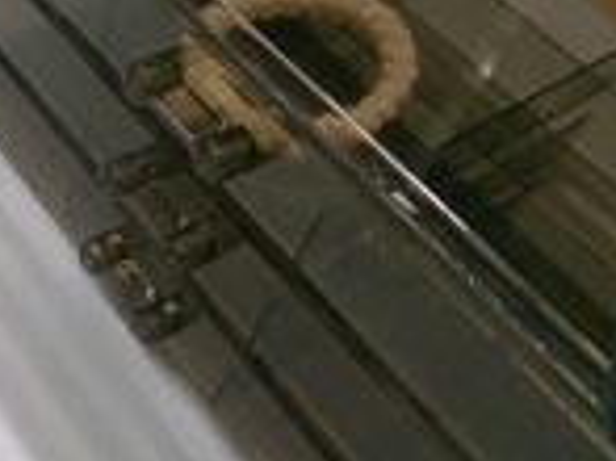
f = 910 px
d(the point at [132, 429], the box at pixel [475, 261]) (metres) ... 0.11
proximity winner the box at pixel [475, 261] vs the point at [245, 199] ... box at pixel [475, 261]
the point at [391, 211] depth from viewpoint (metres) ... 0.17
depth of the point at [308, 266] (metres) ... 0.19
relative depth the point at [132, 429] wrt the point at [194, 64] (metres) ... 0.04
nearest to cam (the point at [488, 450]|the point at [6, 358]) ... point at [488, 450]
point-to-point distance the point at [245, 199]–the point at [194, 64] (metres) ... 0.03
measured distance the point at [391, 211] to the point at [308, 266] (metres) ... 0.03
